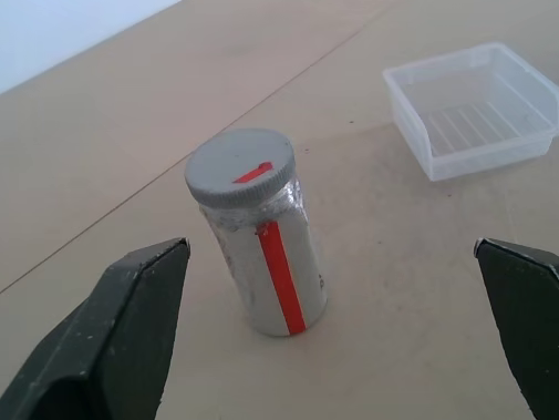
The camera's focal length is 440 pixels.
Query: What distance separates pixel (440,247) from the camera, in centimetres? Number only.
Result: 26.4
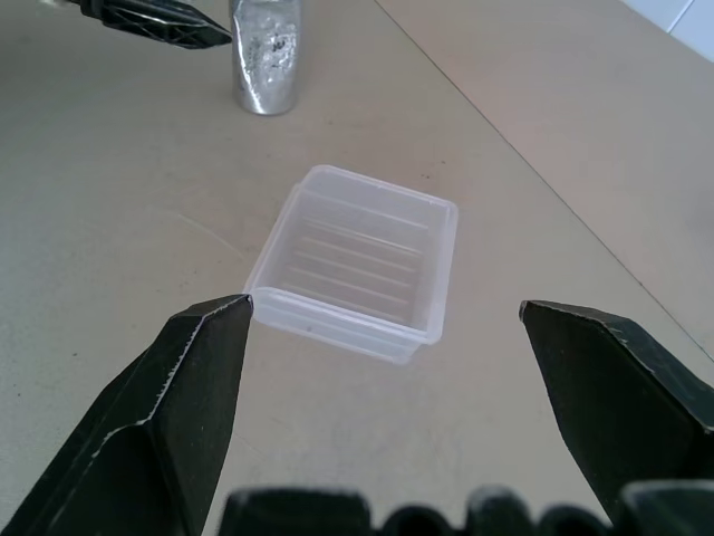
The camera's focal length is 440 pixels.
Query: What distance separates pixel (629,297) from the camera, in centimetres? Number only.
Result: 32.8
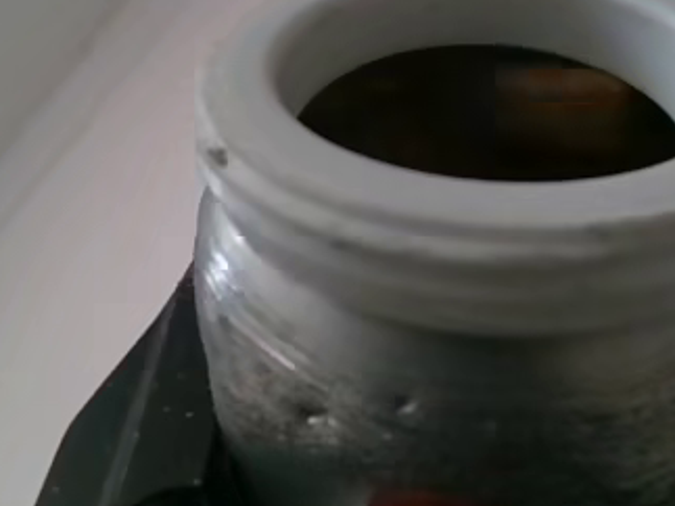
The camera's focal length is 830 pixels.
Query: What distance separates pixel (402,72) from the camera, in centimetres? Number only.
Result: 6.7
